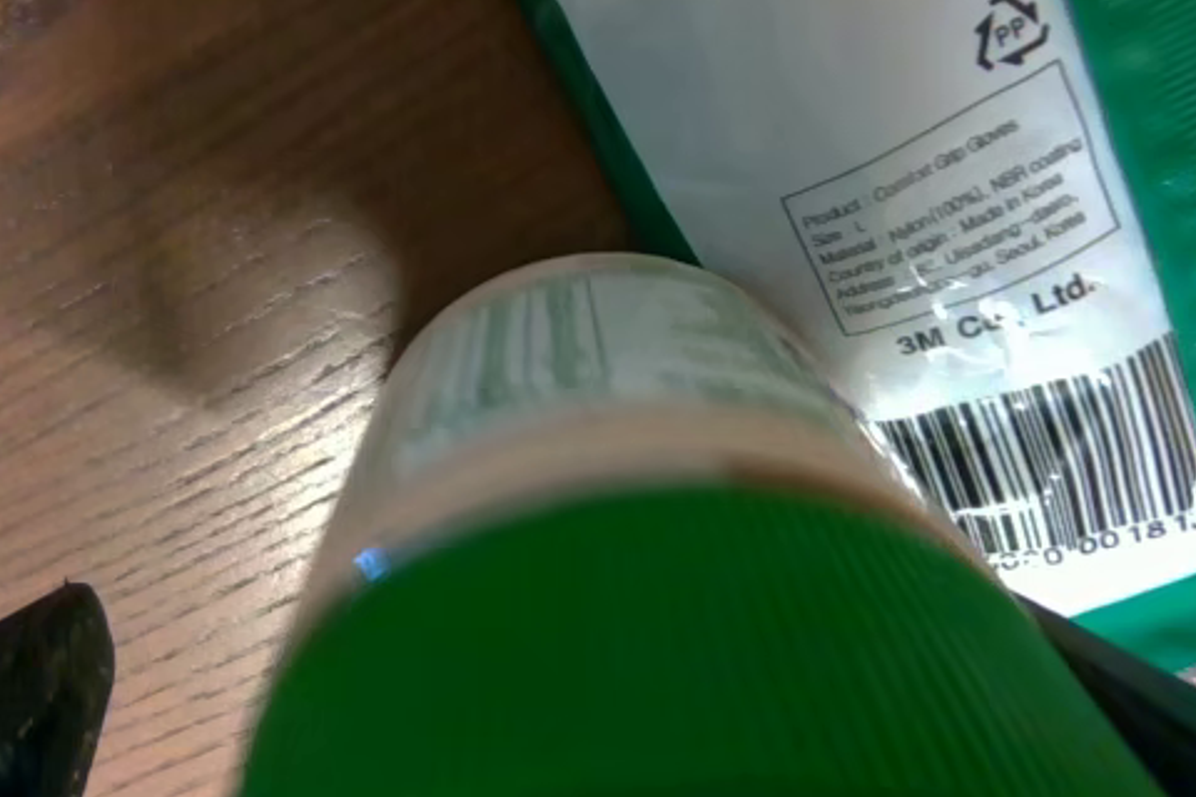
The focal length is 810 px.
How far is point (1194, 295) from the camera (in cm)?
10.6
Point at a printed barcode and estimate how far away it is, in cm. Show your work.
Position in the image: (1055, 462)
Edges: (942, 502), (1195, 425)
Apparent size = sqrt((1195 - 942)^2 + (502 - 425)^2) = 264 px
True size: about 3.6 cm
Distance from the camera = focal length * true size / apparent size = 810 * 3.6 / 264 = 11.0 cm
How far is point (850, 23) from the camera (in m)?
0.10
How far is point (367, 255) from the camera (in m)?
0.11
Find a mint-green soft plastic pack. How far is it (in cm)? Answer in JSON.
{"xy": [945, 110], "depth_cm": 9.8}
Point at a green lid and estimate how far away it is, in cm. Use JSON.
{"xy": [686, 643], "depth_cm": 5.3}
